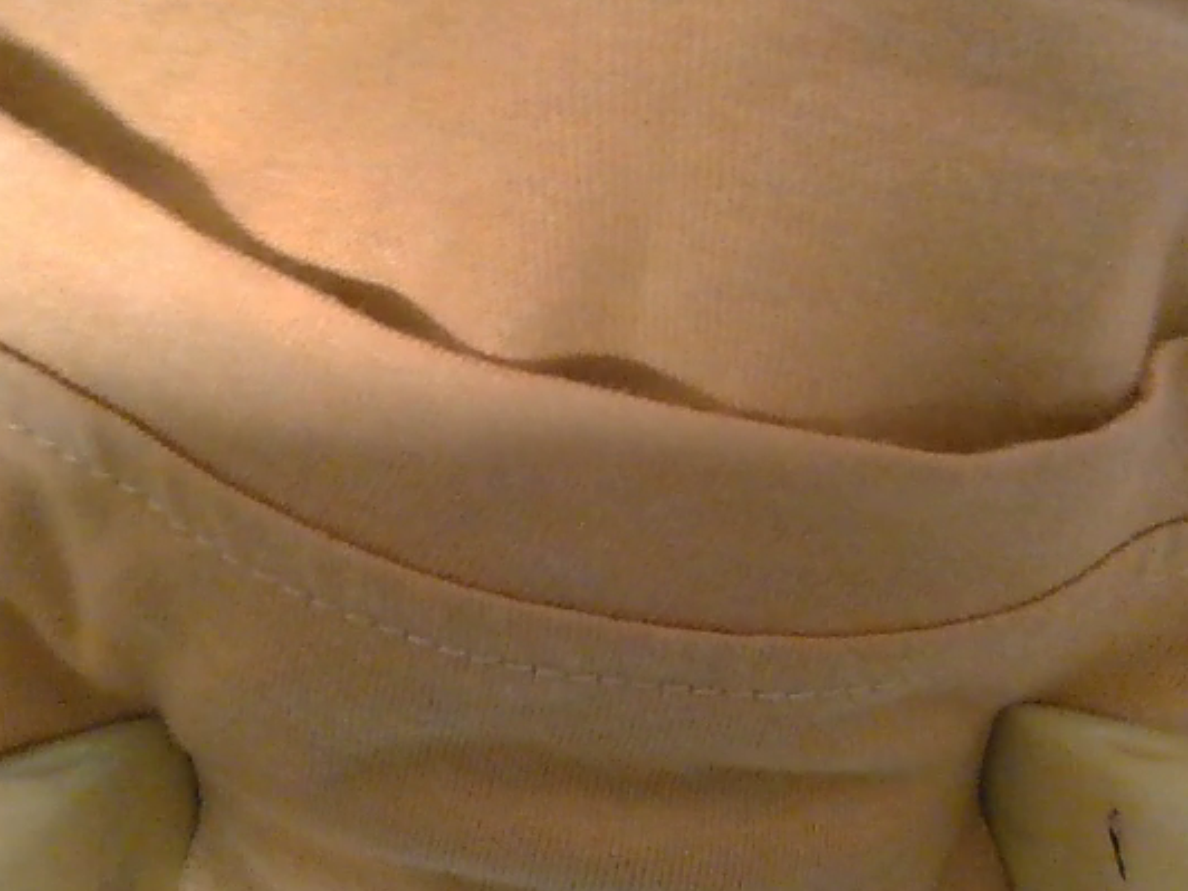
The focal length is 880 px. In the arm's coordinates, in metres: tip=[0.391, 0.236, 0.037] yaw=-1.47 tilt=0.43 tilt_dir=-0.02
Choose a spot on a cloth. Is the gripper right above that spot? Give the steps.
Cloth: pixel (568, 367)
Going straight down, the gripper lands at: (593, 753)
Gap right in the image ≈ -0.003 m
Gap up in the image ≈ 0.041 m
Image right, in the arm's axes = (cos(yaw), sin(yaw)) = (cos(-1.47), sin(-1.47)) = (0.101, -0.995)
Image up, in the arm's axes = (-sin(yaw), cos(yaw)) = (0.995, 0.101)
Move = gap right × image right + gap up × image up = -0.003 × (0.101, -0.995) + 0.041 × (0.995, 0.101) = (0.040, 0.007) m
New position = tip + move = (0.391, 0.236) + (0.040, 0.007) = (0.431, 0.243) m
Length of the move = √(0.040² + 0.007²) = 0.041 m
Lined up (within 0.02 m)? 0.041 ≥ 0.02, so no
